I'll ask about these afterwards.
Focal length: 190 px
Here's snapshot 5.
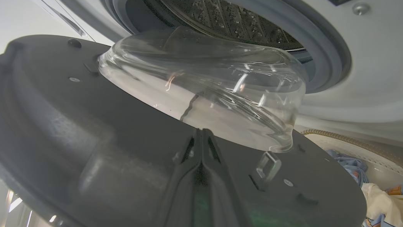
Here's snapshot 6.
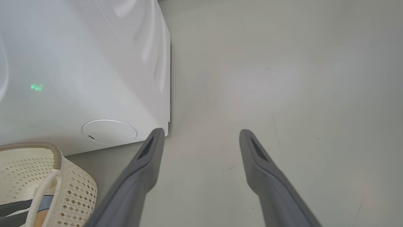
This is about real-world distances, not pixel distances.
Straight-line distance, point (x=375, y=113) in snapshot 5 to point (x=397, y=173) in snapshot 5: 23.4 centimeters.
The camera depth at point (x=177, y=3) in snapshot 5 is 35.6 centimeters.
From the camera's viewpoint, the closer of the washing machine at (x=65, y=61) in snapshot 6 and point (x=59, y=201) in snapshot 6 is the washing machine at (x=65, y=61) in snapshot 6.
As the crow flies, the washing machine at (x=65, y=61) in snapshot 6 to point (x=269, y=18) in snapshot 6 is 58.8 centimeters.
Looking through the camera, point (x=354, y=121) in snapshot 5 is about 30.8 centimeters away.
